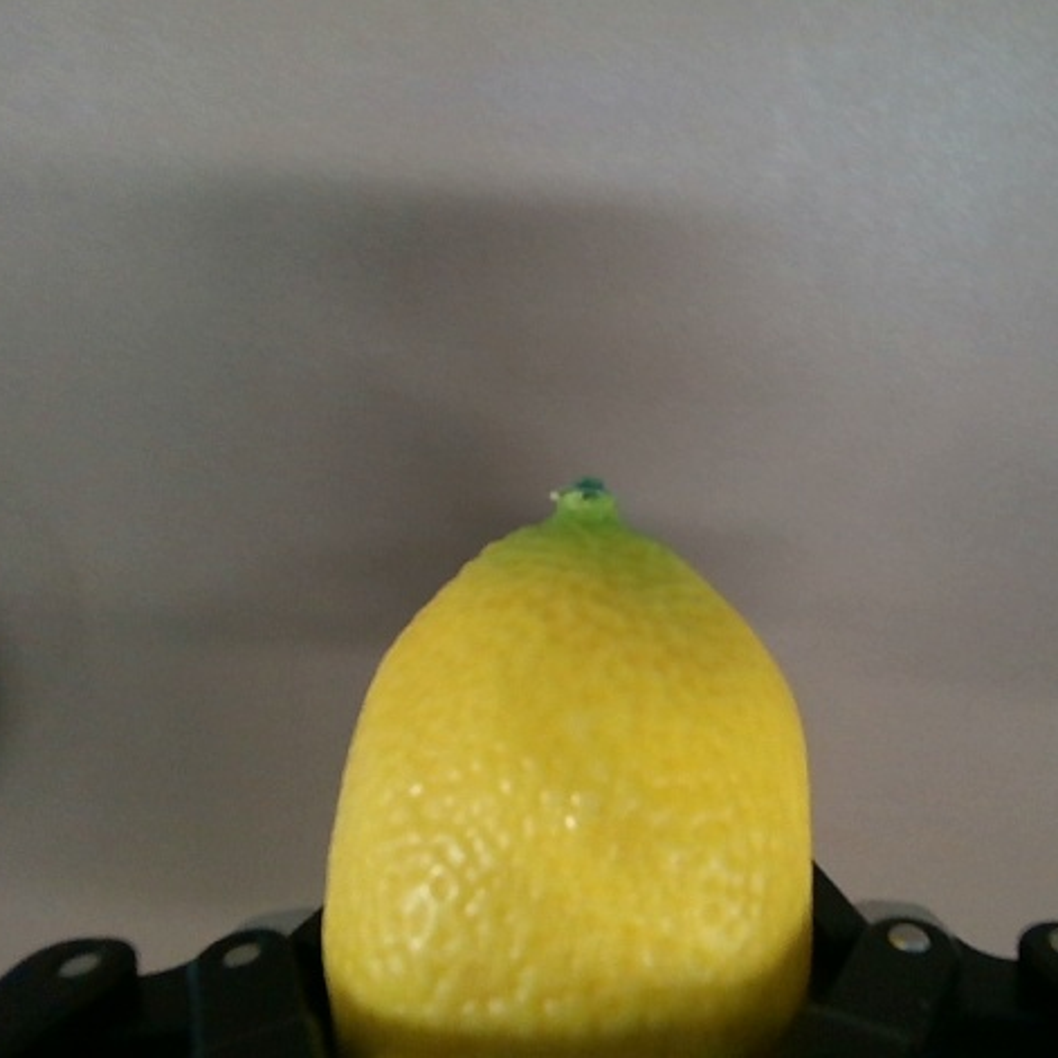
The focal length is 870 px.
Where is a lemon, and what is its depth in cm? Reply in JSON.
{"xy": [571, 850], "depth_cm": 9.2}
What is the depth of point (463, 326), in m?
0.26
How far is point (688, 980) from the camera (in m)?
0.09
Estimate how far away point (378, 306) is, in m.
0.26
